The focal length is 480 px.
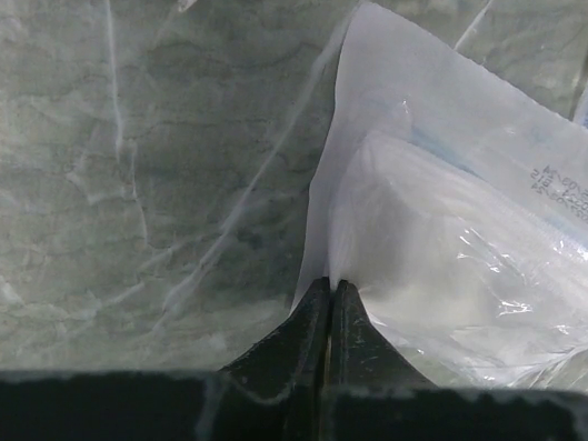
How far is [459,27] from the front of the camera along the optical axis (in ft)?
0.388

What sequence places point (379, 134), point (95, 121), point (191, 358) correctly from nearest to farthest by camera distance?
1. point (95, 121)
2. point (379, 134)
3. point (191, 358)

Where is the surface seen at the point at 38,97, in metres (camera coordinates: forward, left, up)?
(0.103, 0.050, 0.024)

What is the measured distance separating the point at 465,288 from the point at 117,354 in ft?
0.347

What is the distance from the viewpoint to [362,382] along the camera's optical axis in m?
0.073

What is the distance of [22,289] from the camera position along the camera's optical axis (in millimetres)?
126

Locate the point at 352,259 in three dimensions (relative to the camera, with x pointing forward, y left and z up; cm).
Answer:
(14.0, -1.8, -1.1)

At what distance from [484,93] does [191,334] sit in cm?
11.1

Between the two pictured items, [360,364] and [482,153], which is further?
[482,153]

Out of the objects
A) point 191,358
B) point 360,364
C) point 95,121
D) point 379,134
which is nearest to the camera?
point 360,364

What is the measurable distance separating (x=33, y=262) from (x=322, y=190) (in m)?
0.073

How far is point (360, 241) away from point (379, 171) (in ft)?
0.070

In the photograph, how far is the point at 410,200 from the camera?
133 millimetres

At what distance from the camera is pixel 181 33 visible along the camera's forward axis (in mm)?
103

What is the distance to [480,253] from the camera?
0.444 ft

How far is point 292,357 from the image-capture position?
0.086 m

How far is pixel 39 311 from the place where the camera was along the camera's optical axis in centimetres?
13.1

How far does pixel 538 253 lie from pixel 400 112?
5.9 cm

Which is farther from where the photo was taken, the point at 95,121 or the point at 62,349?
the point at 62,349

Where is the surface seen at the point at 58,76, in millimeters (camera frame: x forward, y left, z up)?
(102, 46, 28)

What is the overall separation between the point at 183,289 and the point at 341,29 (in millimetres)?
82

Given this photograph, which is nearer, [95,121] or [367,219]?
[95,121]

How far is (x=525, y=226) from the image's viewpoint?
133 mm
